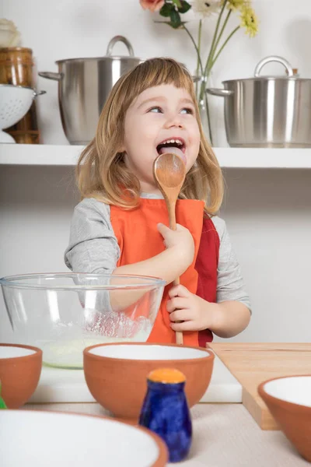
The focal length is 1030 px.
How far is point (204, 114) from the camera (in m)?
2.214
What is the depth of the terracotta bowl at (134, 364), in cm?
98.4
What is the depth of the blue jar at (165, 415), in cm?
82.2
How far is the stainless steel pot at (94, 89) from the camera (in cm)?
206.4
